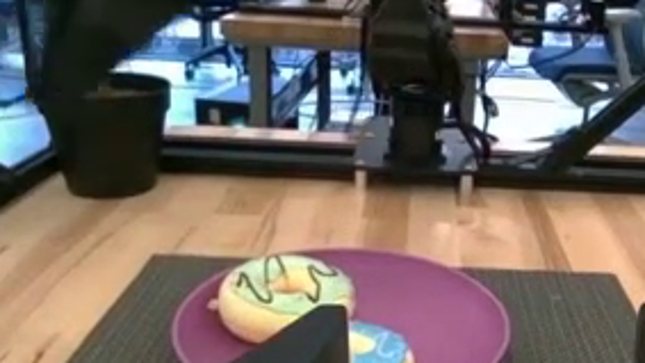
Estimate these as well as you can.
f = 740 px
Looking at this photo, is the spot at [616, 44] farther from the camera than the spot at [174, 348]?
Yes

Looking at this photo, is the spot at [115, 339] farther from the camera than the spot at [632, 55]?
No

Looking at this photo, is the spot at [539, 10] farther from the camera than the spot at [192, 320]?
Yes

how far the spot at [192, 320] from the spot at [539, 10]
271 cm

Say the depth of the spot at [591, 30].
283 cm

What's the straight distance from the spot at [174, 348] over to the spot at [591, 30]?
275 cm

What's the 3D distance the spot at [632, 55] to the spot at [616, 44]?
12 cm

